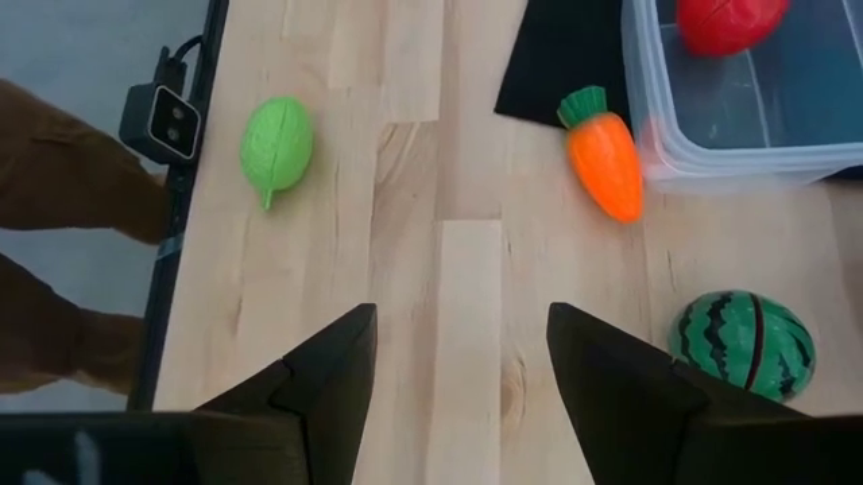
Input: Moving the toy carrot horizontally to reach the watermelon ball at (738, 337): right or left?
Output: right
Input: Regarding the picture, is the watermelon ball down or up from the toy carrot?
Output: down
